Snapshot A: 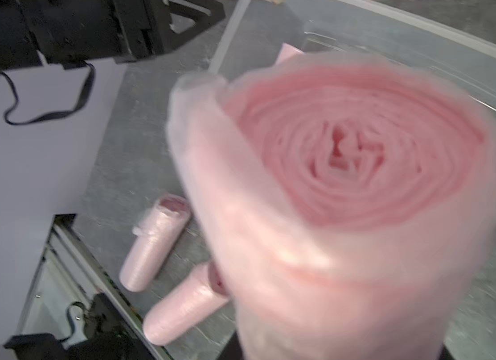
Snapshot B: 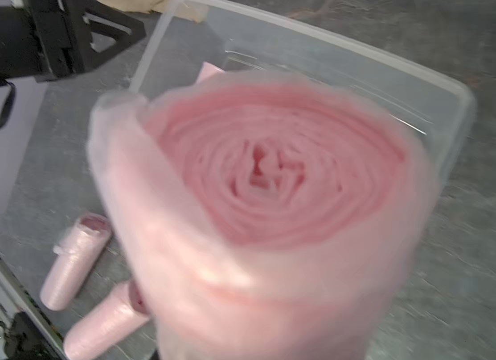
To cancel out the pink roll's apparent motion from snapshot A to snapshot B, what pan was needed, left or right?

left

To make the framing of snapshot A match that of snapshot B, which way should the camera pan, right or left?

right

